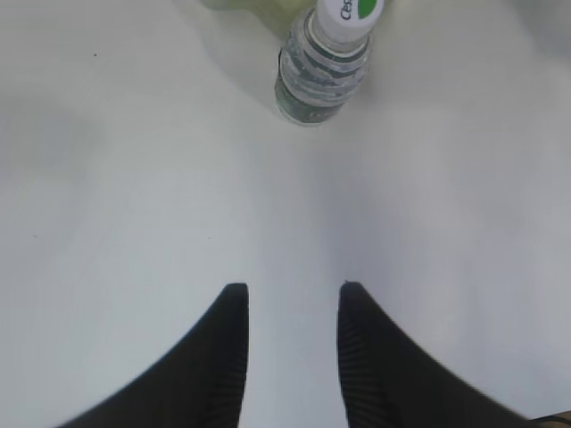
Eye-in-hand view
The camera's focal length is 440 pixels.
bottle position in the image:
x=323, y=68
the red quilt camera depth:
Red quilt not found.
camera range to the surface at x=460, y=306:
399 millimeters.
